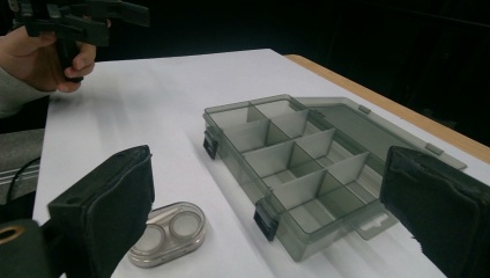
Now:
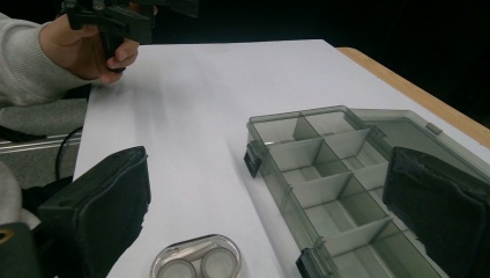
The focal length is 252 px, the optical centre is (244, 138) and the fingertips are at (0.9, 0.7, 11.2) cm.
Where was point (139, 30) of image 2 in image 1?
[96, 34]
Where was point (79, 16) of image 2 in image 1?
[36, 24]
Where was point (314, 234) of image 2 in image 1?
[264, 187]
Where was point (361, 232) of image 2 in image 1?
[302, 183]
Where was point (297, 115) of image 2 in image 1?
[247, 104]
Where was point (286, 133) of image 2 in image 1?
[239, 122]
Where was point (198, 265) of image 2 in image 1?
[167, 227]
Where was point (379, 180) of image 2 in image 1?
[320, 149]
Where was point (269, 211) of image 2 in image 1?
[229, 184]
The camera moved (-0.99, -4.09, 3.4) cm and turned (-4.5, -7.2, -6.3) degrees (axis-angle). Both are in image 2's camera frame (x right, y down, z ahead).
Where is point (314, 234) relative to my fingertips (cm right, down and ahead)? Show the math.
In image 1: (264, 187)
Lens distortion: small
With the camera's turn undone = (264, 187) rotated by (4.5, 7.2, 6.3) degrees = (291, 171)
Parallax in y = 171 - 234 = -63 px
Pixels from centre = 171 - 138 = 33 px
Depth = (focal length · move down - pixels from centre · move ahead) / parallax = (252 · (-4.09) - 33 · 3.4) / (-63) = (-1030.68 - 112.2) / (-63) = -1142.88 / (-63) = 18.1 cm
Right of the camera = (x - centre x) · depth / focal length = (314 - 244) · 18.1 / 252 = 5.0 cm
Down from the camera = (y - centre y) · depth / focal length = (234 - 138) · 18.1 / 252 = 6.9 cm
Offset = (right, down, depth) - fingertips = (5.0, 6.9, 18.1) - (0.9, 0.7, 11.2) = (4.1, 6.2, 6.9) cm
If I closed now, would that point be between the fingertips? no
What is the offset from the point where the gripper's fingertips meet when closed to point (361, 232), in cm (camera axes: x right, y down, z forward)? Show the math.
In image 1: (302, 183)
Lens distortion: small
With the camera's turn undone = (302, 183) rotated by (4.5, 7.2, 6.3) degrees = (331, 172)
Parallax in y = 172 - 232 = -60 px
Pixels from centre = 172 - 138 = 34 px
Depth = (focal length · move down - pixels from centre · move ahead) / parallax = (252 · (-4.09) - 34 · 3.4) / (-60) = (-1030.68 - 115.6) / (-60) = -1146.28 / (-60) = 19.1 cm
Right of the camera = (x - centre x) · depth / focal length = (361 - 244) · 19.1 / 252 = 8.9 cm
Down from the camera = (y - centre y) · depth / focal length = (232 - 138) · 19.1 / 252 = 7.1 cm
Offset = (right, down, depth) - fingertips = (8.9, 7.1, 19.1) - (0.9, 0.7, 11.2) = (8.0, 6.4, 7.9) cm
If I closed now, would that point be between the fingertips? no
